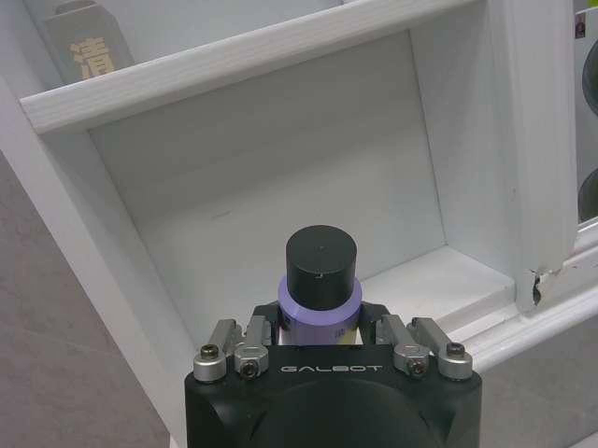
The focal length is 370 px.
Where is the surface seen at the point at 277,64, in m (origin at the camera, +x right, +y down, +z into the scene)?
(-0.013, -0.097, 0.217)

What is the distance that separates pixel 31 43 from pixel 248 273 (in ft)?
0.721

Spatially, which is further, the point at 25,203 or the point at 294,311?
the point at 25,203

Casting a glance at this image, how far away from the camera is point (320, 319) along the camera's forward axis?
7.35 inches

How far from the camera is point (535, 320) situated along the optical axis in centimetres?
28.3

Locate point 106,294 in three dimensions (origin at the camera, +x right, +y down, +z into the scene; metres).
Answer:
(-0.109, 0.037, 0.206)

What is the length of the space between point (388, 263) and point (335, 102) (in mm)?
162

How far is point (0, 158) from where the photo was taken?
263 millimetres

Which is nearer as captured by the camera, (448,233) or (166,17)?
(166,17)

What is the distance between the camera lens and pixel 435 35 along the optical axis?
0.893 feet

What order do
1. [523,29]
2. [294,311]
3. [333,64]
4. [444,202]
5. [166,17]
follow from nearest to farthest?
[294,311], [523,29], [166,17], [333,64], [444,202]

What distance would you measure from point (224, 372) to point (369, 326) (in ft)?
0.274

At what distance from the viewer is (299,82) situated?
297 millimetres

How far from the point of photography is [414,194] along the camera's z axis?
352 mm

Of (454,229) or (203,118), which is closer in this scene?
(203,118)

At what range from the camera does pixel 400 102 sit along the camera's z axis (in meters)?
0.323

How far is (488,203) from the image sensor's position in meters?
0.287

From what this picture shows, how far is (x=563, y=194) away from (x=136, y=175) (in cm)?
31.2

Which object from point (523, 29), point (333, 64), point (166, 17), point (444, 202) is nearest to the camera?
point (523, 29)

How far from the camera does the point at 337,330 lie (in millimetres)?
190

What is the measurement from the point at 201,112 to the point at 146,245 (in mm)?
115

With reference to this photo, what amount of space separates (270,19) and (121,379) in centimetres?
33.0

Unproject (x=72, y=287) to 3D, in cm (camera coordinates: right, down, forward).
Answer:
(-18.6, 4.8, 29.8)
